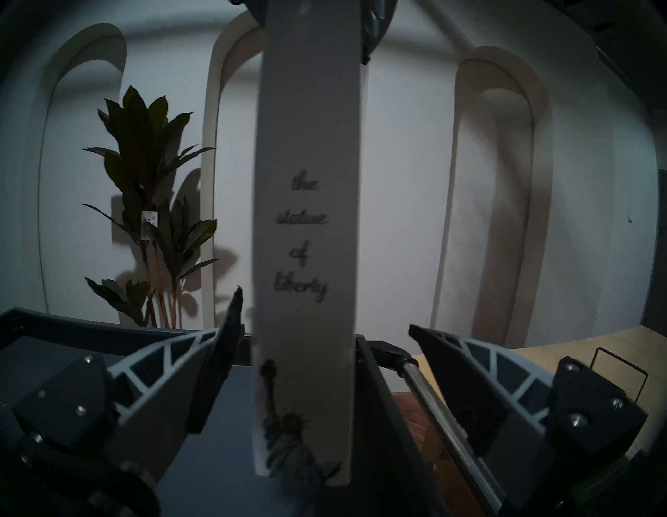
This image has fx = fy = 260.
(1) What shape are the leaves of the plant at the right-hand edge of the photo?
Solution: The plant is on the left; its leaves are pointed.
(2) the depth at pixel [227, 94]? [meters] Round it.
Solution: 1.3 m.
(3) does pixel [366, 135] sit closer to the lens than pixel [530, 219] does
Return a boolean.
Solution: True
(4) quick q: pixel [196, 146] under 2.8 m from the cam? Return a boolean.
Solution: True
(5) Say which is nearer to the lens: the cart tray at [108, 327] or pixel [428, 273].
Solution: The cart tray at [108, 327].
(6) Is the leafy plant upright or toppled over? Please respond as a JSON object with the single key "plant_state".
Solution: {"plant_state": "upright"}
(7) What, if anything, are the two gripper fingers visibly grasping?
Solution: The two fingers are apart and are not visibly grasping anything.
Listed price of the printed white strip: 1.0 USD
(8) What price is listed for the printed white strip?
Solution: The listed price of the printed white strip is 1.0 USD.
